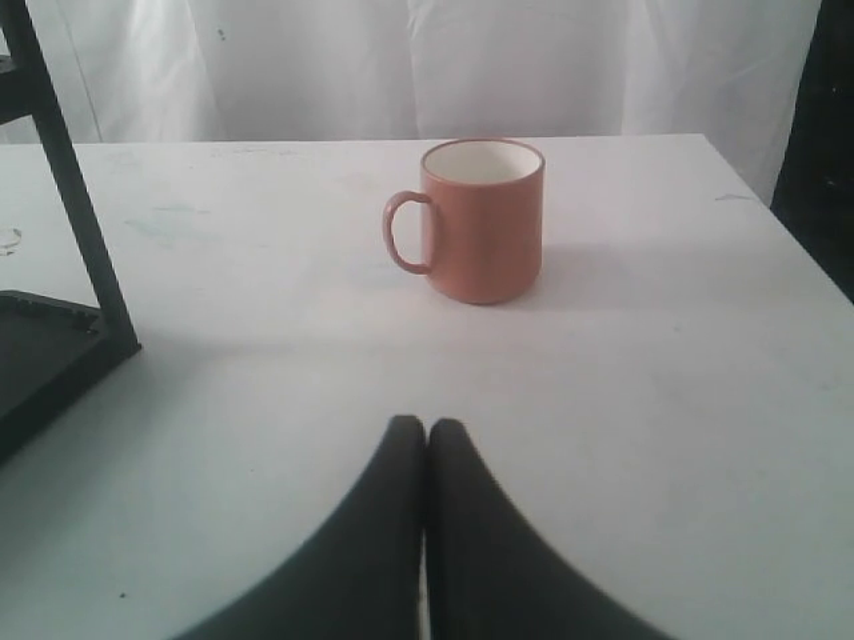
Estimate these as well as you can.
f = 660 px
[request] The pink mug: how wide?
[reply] About 10.6 centimeters.
